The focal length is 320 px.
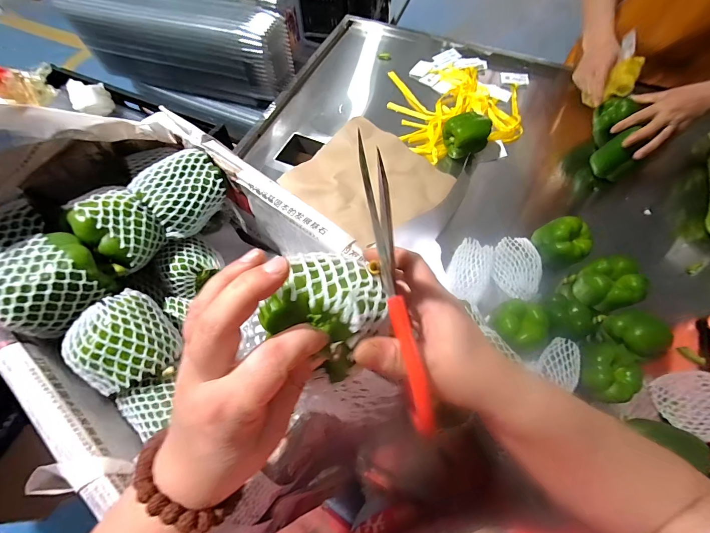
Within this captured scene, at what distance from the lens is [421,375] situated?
7.80 inches

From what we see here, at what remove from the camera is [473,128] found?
69.4 centimetres

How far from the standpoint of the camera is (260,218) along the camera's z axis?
52.1 centimetres

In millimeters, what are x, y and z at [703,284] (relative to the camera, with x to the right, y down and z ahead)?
(700, 37, 638)

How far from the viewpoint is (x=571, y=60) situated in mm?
928

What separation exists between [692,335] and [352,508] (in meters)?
1.101

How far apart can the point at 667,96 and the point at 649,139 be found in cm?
8.9

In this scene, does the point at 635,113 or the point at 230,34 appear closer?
the point at 635,113

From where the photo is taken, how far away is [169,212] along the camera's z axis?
430mm

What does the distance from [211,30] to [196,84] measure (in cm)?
20.6

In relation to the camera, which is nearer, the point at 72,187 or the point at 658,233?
the point at 72,187

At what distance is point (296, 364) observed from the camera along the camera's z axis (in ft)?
0.544

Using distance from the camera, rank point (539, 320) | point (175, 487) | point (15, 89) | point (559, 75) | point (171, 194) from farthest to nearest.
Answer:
point (559, 75) > point (15, 89) > point (539, 320) > point (171, 194) > point (175, 487)

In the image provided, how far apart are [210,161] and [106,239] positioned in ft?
0.566

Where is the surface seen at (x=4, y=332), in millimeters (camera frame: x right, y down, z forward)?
(-380, 72, 344)

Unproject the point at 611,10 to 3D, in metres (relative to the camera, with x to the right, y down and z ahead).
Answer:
(0.579, -0.579, 0.716)

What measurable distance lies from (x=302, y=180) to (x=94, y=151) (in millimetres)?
372

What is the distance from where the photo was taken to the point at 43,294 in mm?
344

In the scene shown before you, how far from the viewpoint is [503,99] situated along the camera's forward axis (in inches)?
33.91

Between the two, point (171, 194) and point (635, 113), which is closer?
point (171, 194)

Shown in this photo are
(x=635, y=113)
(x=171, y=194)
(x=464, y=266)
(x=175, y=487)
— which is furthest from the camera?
(x=635, y=113)

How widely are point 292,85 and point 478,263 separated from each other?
28.92 inches

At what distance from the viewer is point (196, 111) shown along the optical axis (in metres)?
1.012
